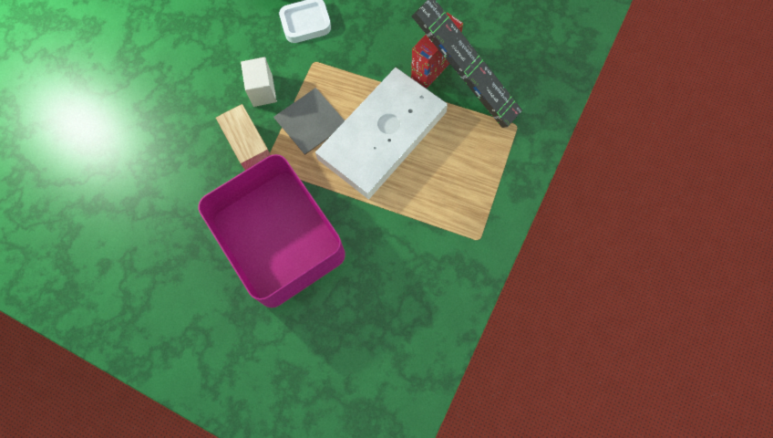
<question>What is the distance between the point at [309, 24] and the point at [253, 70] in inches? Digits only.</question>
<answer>6.5</answer>
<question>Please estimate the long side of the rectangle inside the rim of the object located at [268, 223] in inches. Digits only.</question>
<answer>7.6</answer>
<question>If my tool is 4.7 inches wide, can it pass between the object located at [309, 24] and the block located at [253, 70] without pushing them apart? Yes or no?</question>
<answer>No.</answer>
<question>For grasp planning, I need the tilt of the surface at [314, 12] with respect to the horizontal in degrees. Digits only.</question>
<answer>0</answer>
